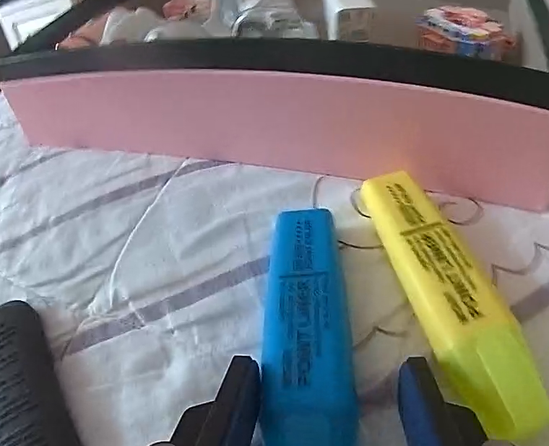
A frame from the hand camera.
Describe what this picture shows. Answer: A robot's or hand-held gripper's black fingers are near a blue highlighter and a yellow one lying on a wrinkled white cloth, with a pink box of assorted items behind them.
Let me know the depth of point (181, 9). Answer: 29.3 centimetres.
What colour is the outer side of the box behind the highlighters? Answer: The side of the box is pink.
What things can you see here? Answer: There are two highlighters, a pink box with a dark rim holding assorted items, a patterned white cloth, and a black object at the left edge.
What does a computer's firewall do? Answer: A firewall monitors network traffic and blocks connections that its rules don't allow.
